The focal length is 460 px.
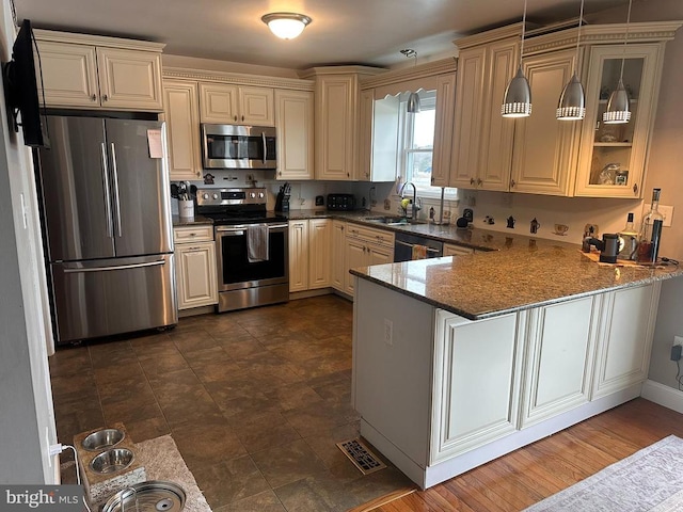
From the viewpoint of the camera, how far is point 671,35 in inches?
109

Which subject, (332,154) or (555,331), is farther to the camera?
(332,154)

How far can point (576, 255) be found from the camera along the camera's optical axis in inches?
117

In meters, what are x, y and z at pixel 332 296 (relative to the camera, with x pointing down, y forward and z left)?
(0.46, 5.29, 0.10)

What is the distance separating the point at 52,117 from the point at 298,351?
255 cm

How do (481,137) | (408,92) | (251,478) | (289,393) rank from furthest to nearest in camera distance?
(408,92) > (481,137) > (289,393) > (251,478)

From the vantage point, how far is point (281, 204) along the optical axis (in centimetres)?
522

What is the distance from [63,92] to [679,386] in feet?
15.9

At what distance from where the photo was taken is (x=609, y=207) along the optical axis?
10.5 ft

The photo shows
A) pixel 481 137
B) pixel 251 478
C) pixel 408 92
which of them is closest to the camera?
pixel 251 478

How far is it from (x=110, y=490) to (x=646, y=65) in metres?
3.58

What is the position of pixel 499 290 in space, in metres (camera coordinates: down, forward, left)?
(0.16, 2.14, -0.73)

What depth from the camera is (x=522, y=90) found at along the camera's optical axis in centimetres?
222

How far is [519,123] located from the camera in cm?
338

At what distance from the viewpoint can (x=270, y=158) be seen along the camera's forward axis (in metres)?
4.91

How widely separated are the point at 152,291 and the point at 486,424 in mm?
2970

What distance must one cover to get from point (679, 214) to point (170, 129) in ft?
13.5

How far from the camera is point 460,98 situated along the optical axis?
382 centimetres

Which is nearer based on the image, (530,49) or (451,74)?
(530,49)

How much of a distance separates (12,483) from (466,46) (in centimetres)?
385

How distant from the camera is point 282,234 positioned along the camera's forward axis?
4.80 meters

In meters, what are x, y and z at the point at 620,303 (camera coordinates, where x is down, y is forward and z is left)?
(0.27, 2.66, -1.61)

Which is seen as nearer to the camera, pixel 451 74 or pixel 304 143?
pixel 451 74
